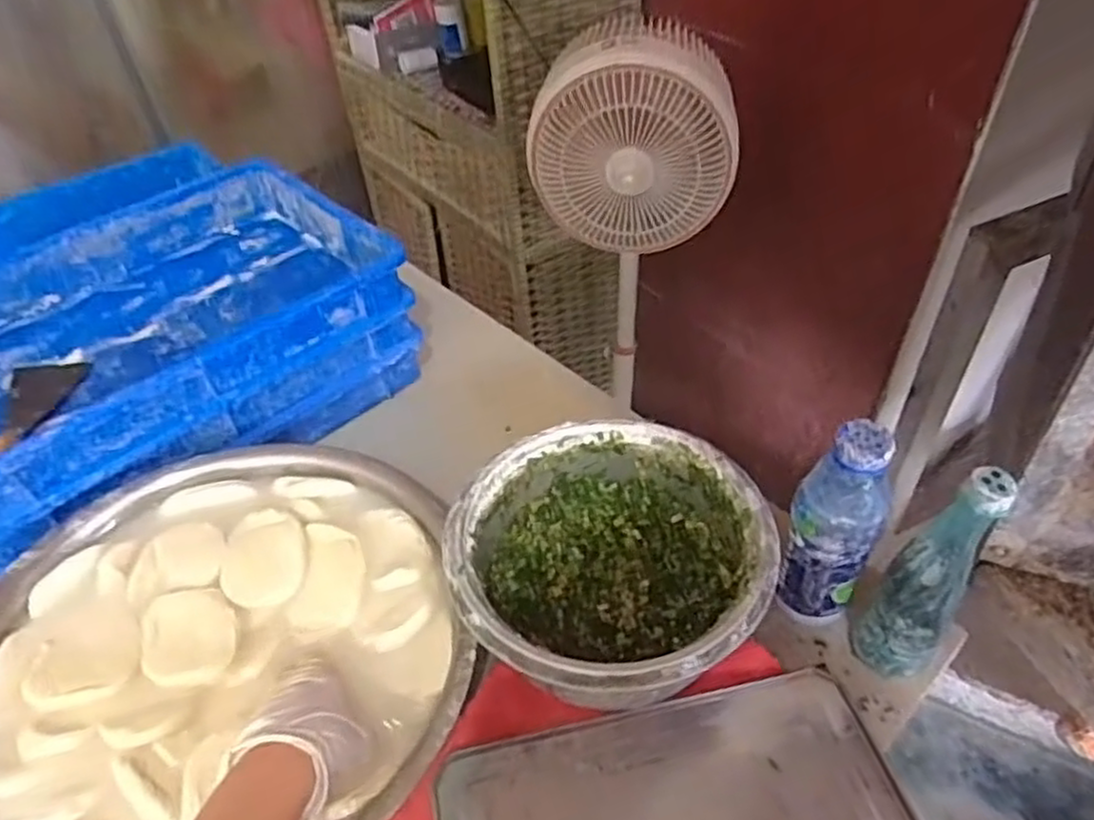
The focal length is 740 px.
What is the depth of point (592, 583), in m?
0.56
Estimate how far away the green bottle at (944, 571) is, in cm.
56.0
